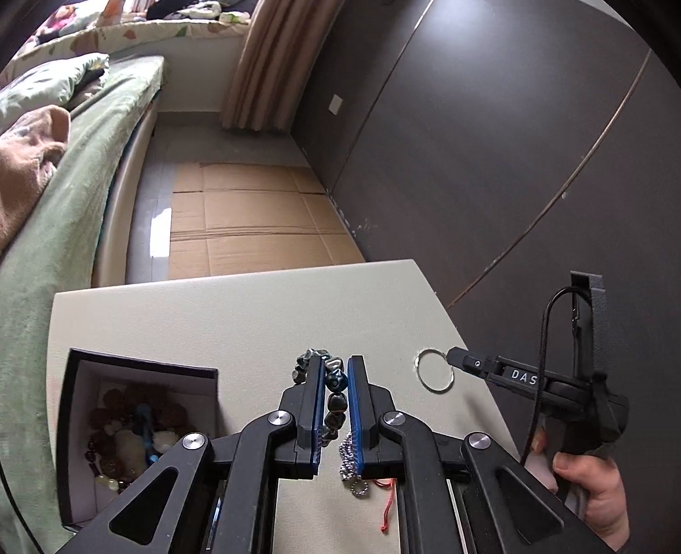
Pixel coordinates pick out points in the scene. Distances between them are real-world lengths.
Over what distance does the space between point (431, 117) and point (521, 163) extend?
32.2 cm

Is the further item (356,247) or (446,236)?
(356,247)

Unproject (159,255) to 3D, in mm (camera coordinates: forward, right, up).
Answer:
(707, -540, 71)

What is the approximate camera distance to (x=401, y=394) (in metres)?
0.242

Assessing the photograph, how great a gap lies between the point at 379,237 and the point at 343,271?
2.182 ft

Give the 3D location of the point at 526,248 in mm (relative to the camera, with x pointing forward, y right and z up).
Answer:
(521, 416, 70)

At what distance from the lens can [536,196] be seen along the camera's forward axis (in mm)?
486

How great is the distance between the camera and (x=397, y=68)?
0.766m

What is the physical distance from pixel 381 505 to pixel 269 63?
1.565 m

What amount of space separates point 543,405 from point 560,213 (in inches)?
19.31

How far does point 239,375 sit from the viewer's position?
0.653ft

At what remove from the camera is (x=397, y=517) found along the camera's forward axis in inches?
6.37

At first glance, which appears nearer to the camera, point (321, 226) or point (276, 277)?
point (276, 277)

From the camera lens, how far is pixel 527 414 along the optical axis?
50.8 centimetres

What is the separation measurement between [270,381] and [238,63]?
1.409 m

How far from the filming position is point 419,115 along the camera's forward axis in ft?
2.413

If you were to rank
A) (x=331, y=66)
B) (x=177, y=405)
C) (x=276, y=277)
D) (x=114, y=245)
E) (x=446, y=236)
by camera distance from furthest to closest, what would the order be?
(x=331, y=66), (x=446, y=236), (x=114, y=245), (x=276, y=277), (x=177, y=405)

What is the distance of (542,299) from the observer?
1.618 feet

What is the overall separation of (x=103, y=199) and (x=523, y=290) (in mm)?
865

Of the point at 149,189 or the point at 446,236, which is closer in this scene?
the point at 446,236

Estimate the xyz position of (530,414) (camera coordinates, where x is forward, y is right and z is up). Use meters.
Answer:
(0.499, 0.466, -0.326)

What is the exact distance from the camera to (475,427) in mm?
242

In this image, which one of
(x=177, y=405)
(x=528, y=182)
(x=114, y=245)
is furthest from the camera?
(x=528, y=182)
